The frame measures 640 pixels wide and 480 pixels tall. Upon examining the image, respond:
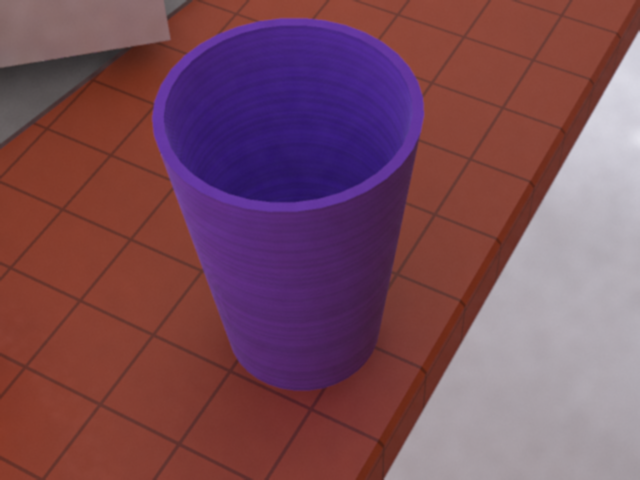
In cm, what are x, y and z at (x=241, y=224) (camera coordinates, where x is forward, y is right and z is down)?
(29.7, -2.0, -0.4)

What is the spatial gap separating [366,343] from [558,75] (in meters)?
0.157

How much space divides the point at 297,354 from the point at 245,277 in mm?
43

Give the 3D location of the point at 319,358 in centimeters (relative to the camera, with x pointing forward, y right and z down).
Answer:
(35.8, 0.0, 3.6)

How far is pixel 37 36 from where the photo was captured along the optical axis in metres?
0.446

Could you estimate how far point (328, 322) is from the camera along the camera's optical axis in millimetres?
340

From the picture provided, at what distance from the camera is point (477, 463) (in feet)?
4.277

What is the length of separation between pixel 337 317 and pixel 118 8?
0.564 ft

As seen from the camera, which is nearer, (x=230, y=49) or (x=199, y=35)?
(x=230, y=49)

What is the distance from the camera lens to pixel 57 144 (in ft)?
1.467

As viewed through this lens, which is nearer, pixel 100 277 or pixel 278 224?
pixel 278 224

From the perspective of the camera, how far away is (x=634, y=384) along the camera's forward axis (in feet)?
4.465

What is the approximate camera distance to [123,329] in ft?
1.288

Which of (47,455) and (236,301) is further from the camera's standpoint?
(47,455)

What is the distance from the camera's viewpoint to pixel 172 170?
30.0cm

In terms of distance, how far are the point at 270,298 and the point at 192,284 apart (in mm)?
82

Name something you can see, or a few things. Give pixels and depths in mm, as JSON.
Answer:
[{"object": "cup", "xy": [293, 146], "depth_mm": 364}]

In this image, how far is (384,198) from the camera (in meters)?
0.302
